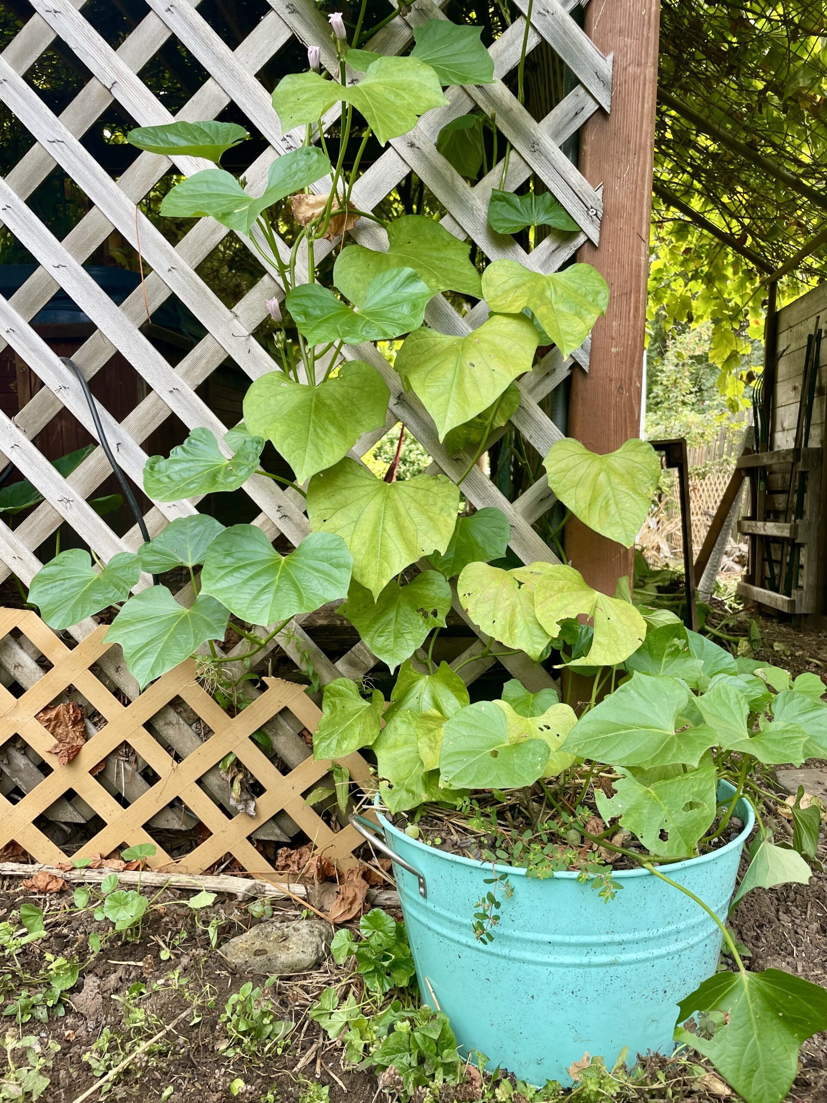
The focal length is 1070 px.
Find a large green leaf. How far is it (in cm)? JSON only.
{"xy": [369, 97], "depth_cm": 117.0}
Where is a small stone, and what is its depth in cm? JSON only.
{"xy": [280, 946], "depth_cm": 139.4}
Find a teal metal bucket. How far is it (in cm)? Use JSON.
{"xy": [564, 954], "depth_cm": 111.7}
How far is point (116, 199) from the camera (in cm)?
146.1
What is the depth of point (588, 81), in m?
1.364
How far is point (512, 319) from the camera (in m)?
1.282
